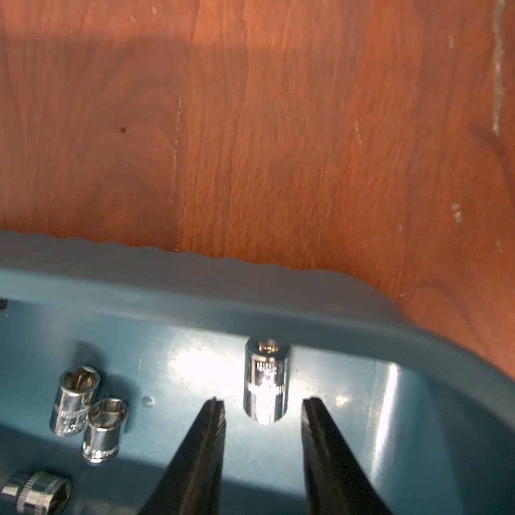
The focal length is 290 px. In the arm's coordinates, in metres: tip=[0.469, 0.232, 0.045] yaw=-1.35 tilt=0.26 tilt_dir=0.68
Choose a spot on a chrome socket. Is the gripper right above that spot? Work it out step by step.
Chrome socket: pixel (266, 355)
Where the gripper would land: (273, 396)
Gap right in the picture ≈ -0.003 m
Gap up in the picture ≈ 0.014 m
Picture right, in the arm's axes = (cos(yaw), sin(yaw)) = (cos(-1.35), sin(-1.35)) = (0.219, -0.976)
Picture up, in the arm's axes = (-sin(yaw), cos(yaw)) = (0.976, 0.219)
Move = gap right * picture right + gap up * picture up = -0.003 * (0.219, -0.976) + 0.014 * (0.976, 0.219) = (0.013, 0.006) m
New position = tip + move = (0.469, 0.232) + (0.013, 0.006) = (0.482, 0.238) m
Length of the move = sqrt(0.013^2 + 0.006^2) = 0.014 m
Lined up (within 0.02 m)? 0.014 < 0.02, so yes
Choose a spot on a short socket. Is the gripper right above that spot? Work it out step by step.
Short socket: pixel (80, 380)
Where the gripper would land: (273, 396)
Gap right in the picture ≈ -0.087 m
Gap up in the picture ≈ -0.010 m, ignoring height (the point only appears above the landing spot because of the viewpoint)
Picture right, in the arm's axes = (cos(yaw), sin(yaw)) = (cos(-1.35), sin(-1.35)) = (0.219, -0.976)
Picture up, in the arm's axes = (-sin(yaw), cos(yaw)) = (0.976, 0.219)
Move = gap right * picture right + gap up * picture up = -0.087 * (0.219, -0.976) + (-0.010) * (0.976, 0.219) = (-0.029, 0.083) m
New position = tip + move = (0.469, 0.232) + (-0.029, 0.083) = (0.440, 0.315) m
Length of the move = sqrt((-0.029)^2 + 0.083^2) = 0.088 m
Lined up (within 0.02 m)? 0.088 >= 0.02, so no
